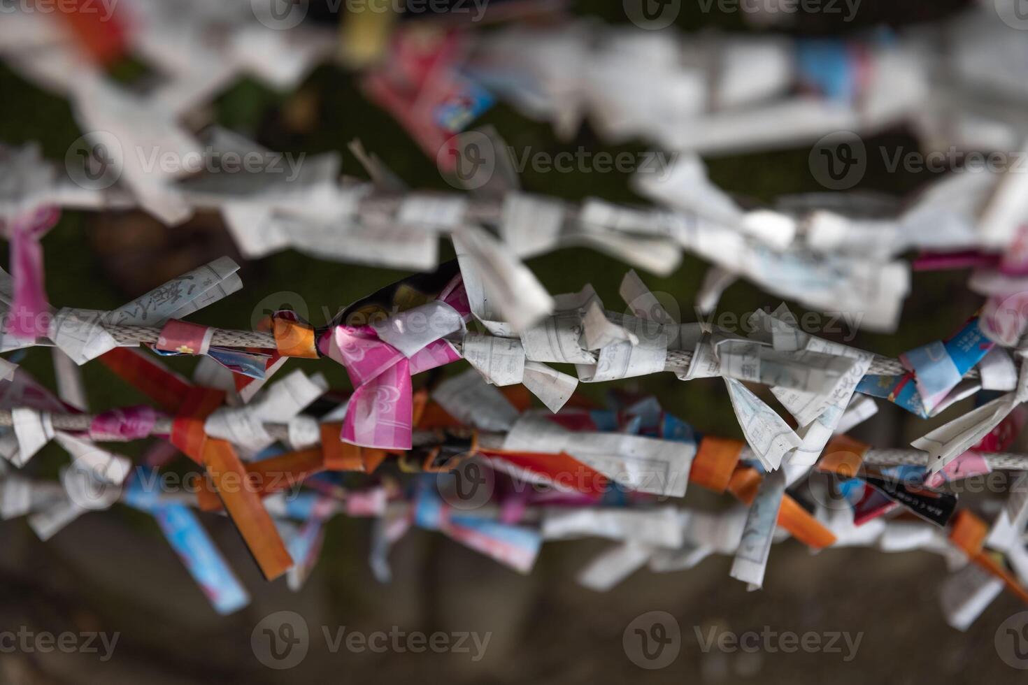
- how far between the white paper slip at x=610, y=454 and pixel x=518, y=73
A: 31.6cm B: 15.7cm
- B
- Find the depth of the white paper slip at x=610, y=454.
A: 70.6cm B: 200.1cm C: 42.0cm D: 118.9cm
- C
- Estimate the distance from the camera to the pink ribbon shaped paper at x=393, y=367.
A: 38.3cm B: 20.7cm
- A
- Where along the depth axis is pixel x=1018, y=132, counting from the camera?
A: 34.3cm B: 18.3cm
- A
